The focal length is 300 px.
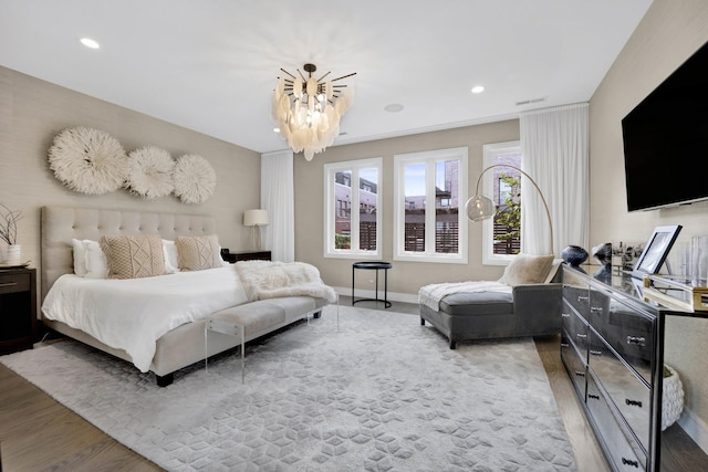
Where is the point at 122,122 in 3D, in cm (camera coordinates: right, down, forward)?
(-289, -142, 379)

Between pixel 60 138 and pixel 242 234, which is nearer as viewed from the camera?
pixel 60 138

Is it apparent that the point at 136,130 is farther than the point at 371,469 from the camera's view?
Yes

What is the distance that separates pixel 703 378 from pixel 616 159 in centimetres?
196

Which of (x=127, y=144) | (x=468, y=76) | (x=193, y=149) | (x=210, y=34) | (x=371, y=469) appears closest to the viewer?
(x=371, y=469)

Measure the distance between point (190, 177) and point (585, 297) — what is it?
4.80m

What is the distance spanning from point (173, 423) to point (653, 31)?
158 inches

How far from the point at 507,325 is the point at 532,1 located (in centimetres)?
264

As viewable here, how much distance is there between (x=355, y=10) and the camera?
7.10ft

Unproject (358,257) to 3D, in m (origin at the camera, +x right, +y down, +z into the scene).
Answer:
(0.09, 0.36, 5.23)

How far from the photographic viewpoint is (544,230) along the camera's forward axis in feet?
12.5

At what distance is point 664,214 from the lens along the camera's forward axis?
6.59ft

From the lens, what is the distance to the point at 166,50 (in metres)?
2.63

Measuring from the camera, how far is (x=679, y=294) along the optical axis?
3.87 feet

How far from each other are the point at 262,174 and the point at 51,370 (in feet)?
13.8

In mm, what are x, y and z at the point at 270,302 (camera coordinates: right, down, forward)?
(-740, 588, 2691)

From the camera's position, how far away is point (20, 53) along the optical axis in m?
2.69

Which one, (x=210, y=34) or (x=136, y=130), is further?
(x=136, y=130)

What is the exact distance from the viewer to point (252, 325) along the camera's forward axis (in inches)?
89.7

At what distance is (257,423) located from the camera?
5.79 feet

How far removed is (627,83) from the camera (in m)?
2.50

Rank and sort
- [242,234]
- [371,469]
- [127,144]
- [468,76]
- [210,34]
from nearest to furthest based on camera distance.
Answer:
[371,469] < [210,34] < [468,76] < [127,144] < [242,234]

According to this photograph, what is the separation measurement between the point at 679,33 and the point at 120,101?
5.08 metres
